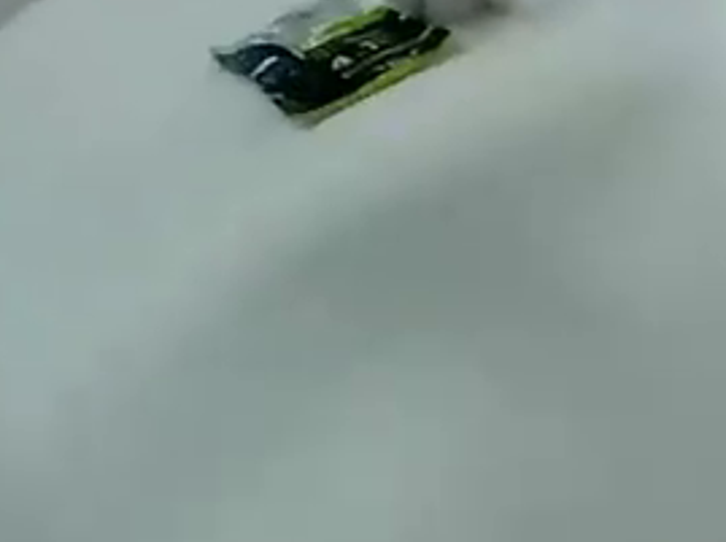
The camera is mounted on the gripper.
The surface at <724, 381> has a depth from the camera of 16 centimetres.
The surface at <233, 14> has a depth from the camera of 46 centimetres.
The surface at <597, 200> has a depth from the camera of 23 centimetres.
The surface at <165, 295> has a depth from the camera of 25 centimetres.
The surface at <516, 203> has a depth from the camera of 24 centimetres.
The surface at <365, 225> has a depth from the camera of 25 centimetres.
